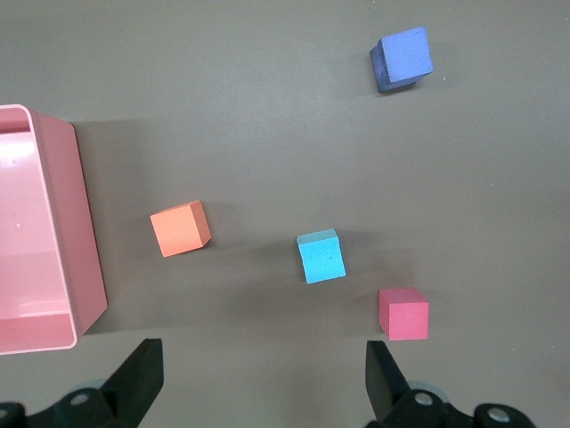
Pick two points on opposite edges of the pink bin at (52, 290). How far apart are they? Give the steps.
True span ≈ 31.5 cm
Edges: (53, 118), (53, 349)
Span in pixels = 349 - 118 = 231 px
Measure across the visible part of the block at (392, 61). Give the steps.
True span ≈ 7.5 cm
Edges: (373, 67), (429, 51)
Span in pixels = √((429 - 373)² + (67 - 51)²) = 58 px
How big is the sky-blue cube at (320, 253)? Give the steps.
True span ≈ 6.9 cm
Edges: (316, 233), (326, 279)
Span in pixels = √((326 - 316)² + (279 - 233)²) = 47 px
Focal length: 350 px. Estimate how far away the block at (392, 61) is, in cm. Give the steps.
Depth = focal length · true span / span in pixels = 350 · 7.5 / 58 = 45.3 cm
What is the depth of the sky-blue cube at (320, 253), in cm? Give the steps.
Depth = focal length · true span / span in pixels = 350 · 6.9 / 47 = 51.4 cm
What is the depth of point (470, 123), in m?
0.520
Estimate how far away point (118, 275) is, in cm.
55.8
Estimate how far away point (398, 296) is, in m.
0.531
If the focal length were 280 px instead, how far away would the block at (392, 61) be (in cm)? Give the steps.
Depth = focal length · true span / span in pixels = 280 · 7.5 / 58 = 36.2 cm
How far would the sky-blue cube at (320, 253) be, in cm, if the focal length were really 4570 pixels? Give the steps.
Depth = focal length · true span / span in pixels = 4570 · 6.9 / 47 = 670.9 cm
